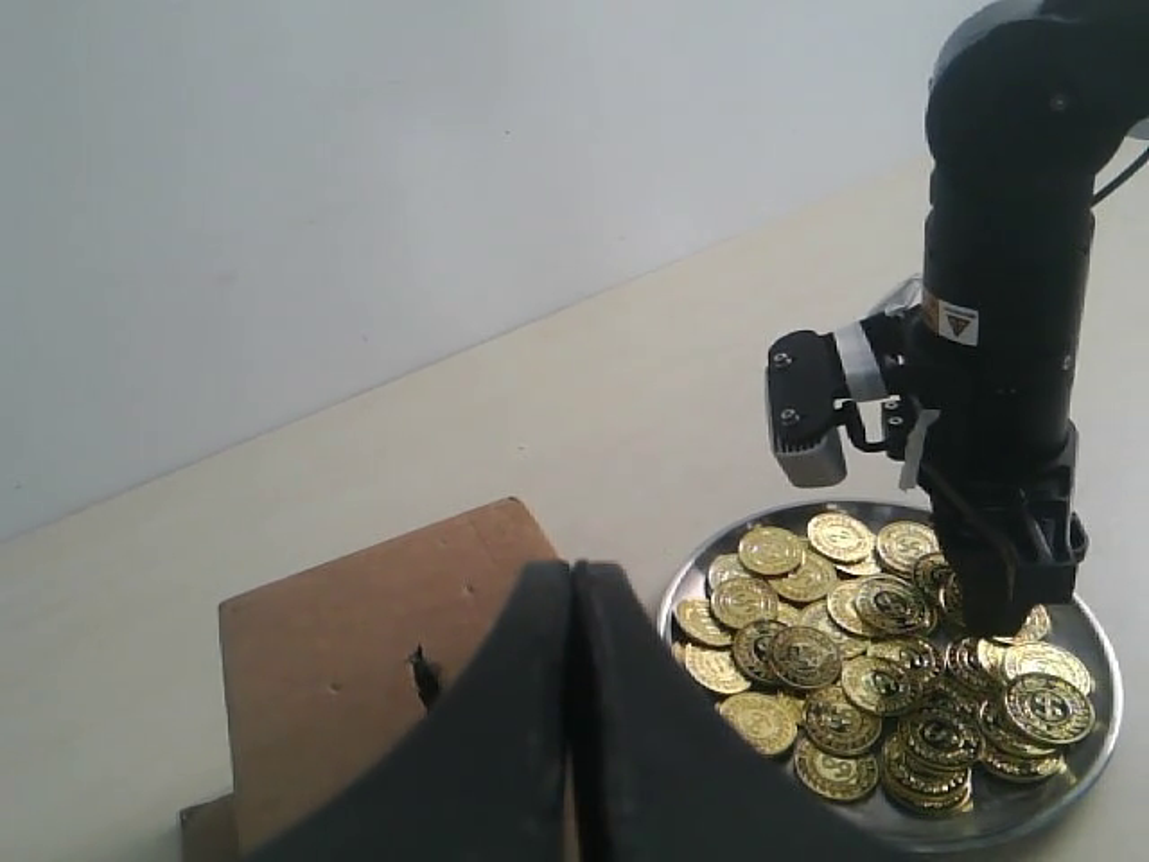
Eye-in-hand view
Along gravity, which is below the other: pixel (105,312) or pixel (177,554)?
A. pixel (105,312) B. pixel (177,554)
B
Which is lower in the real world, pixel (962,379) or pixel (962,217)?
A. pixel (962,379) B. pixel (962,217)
A
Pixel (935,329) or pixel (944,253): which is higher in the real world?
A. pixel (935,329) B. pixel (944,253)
B
